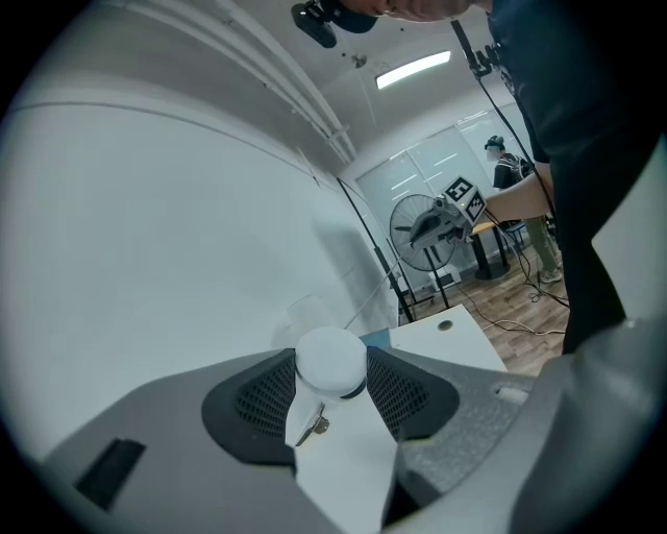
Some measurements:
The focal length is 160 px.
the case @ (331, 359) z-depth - 9.4 cm
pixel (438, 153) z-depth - 222.0 cm
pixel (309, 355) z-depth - 9.6 cm
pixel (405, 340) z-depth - 62.4 cm
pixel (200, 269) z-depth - 38.5 cm
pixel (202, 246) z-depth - 41.5 cm
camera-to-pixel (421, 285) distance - 289.8 cm
